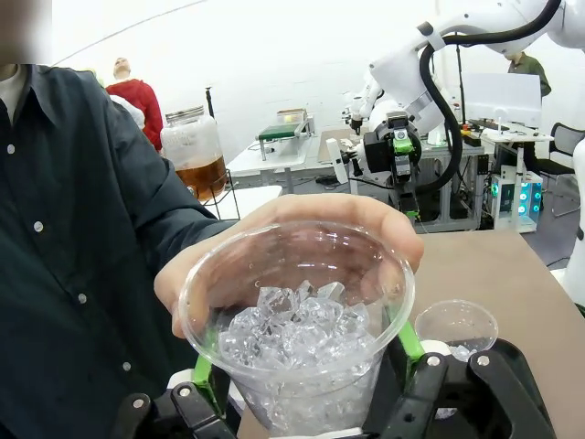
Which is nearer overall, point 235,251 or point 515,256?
point 235,251

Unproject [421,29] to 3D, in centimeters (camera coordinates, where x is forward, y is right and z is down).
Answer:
(48.7, 22.7, -34.7)

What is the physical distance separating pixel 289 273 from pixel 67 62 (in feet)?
16.416

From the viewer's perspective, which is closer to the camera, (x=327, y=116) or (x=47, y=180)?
(x=47, y=180)

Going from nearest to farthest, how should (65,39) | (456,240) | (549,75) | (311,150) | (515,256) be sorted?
(515,256) → (456,240) → (311,150) → (549,75) → (65,39)

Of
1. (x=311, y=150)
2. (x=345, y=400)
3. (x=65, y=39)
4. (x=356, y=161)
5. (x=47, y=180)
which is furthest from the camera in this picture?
(x=65, y=39)

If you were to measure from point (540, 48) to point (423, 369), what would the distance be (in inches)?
160.00

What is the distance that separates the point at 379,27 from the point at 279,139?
6.352 feet

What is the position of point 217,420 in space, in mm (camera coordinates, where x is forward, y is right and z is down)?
(89, -24, 61)

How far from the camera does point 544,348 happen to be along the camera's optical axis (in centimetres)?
39.3

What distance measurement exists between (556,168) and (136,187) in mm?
3288

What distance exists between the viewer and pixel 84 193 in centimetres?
32.8

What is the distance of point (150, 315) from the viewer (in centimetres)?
38.6

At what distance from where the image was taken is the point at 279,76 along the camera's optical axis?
3.346m

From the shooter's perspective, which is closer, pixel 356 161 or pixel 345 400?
pixel 345 400

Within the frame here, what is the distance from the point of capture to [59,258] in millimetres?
294

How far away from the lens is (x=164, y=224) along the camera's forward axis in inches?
15.02

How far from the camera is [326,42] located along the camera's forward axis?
313.7 centimetres

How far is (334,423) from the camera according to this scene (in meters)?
0.118

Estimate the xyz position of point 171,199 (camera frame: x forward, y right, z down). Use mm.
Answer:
(409, -159, -33)

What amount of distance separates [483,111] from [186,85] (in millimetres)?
3088

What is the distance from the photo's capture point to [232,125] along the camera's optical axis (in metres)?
3.632

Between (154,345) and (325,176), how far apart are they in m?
3.540
